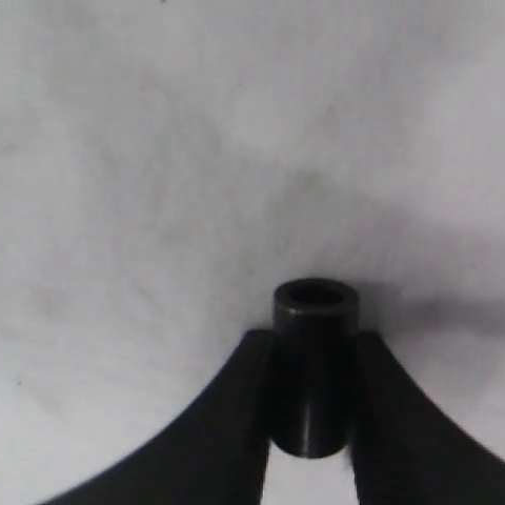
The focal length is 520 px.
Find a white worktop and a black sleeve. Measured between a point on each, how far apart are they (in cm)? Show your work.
White worktop: at (126, 157), depth ~ 10.4 cm
Black sleeve: at (314, 405), depth ~ 10.5 cm
Gap across the image ~ 6.2 cm
Depth gap = 10.5 - 10.4 = 0.1 cm
Total distance = sqrt(gap across the image**2 + depth gap**2) = sqrt(6.2**2 + 0.1**2) = 6.2 cm
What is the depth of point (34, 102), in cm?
10.2
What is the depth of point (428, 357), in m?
0.116
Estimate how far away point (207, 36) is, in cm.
9.6
